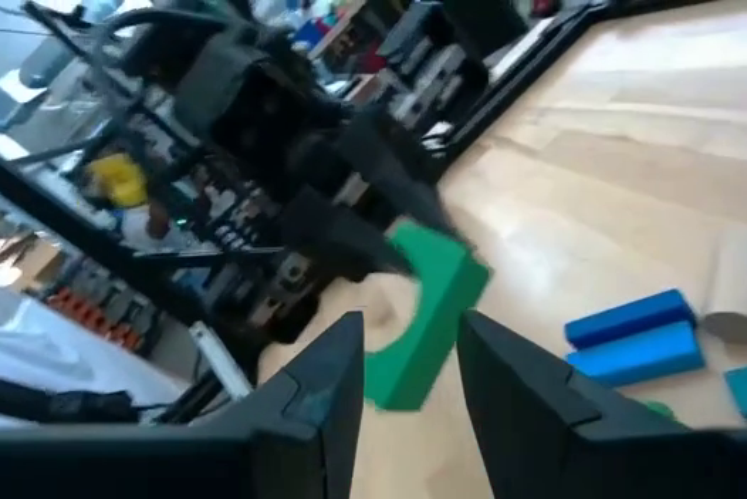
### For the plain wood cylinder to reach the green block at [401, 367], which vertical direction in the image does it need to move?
down

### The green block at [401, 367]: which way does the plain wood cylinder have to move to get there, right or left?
left

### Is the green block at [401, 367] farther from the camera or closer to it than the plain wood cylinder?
closer

